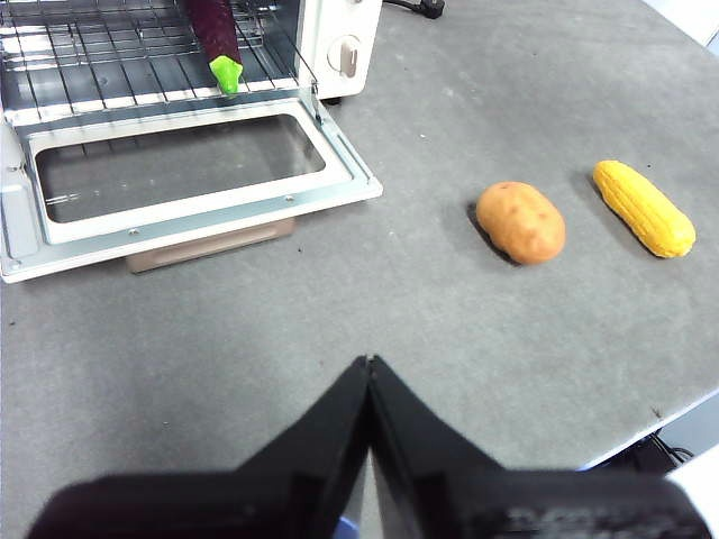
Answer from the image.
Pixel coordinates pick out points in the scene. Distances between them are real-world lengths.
Report the point-to-point distance between point 528,99 and point 112,88.
Close to 49.4 centimetres.
How much larger is the depth of point 603,28 than that of point 528,99?
Around 17.6 centimetres, I think.
What's the depth of point 138,299 in this frame?
The depth is 39.6 centimetres.
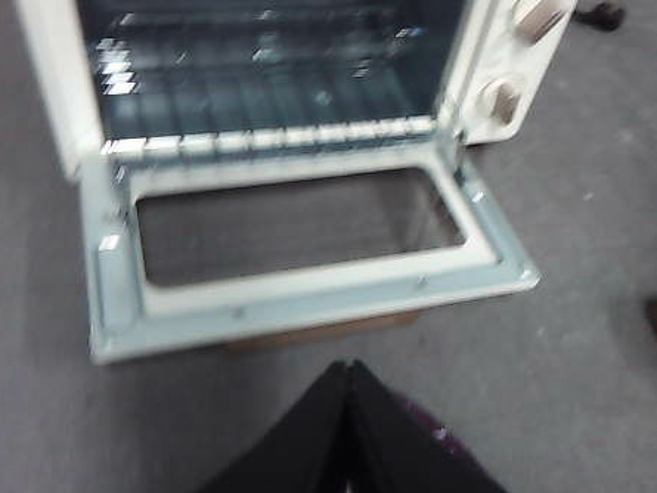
Report the point-to-point distance between point 591,115 and point 470,5.
Close to 26.2 centimetres.
What's the depth of point 591,115 in this frame?
The depth is 65.6 centimetres.
